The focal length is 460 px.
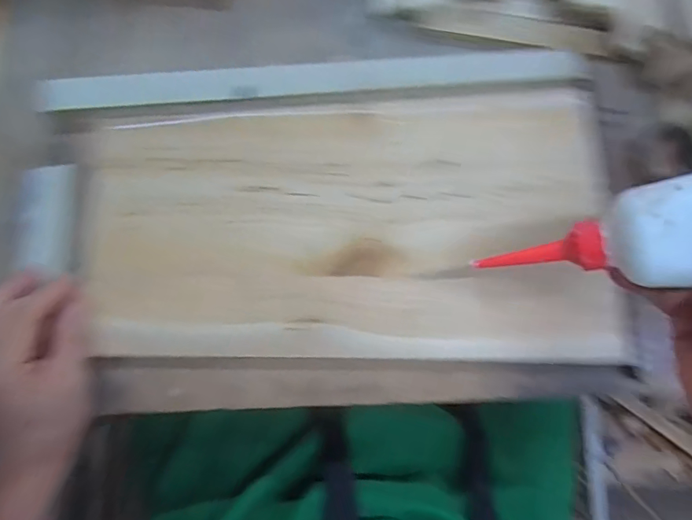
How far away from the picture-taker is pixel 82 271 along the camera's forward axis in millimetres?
348

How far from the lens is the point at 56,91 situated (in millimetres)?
379

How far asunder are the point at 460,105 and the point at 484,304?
0.594 feet

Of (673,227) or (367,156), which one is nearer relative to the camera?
(673,227)

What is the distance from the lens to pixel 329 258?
37.6 centimetres

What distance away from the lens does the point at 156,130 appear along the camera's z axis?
1.278 ft

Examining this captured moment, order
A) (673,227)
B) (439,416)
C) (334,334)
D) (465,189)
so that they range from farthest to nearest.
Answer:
(439,416) → (465,189) → (334,334) → (673,227)

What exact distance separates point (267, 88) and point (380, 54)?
0.106 metres

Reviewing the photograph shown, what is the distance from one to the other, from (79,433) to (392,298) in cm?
24.7

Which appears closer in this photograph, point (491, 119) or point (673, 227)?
point (673, 227)

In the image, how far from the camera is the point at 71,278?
1.126 ft

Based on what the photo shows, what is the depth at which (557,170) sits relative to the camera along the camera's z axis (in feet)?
1.318

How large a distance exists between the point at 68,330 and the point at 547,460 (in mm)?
440

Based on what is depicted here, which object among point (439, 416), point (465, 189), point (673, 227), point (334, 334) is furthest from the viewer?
point (439, 416)

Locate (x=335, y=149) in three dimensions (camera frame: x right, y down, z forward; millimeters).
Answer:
(-9, -98, 406)

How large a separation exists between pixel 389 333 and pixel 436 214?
11.1cm

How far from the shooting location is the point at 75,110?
1.269ft

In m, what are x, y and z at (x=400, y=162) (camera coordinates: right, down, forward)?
(0.048, -0.086, 0.405)

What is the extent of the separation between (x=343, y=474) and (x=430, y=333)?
14.7 cm

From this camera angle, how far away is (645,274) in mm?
251

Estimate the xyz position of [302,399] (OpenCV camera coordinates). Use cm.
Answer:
(-3.3, 10.7, 35.3)

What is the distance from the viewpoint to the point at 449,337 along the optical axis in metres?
0.360
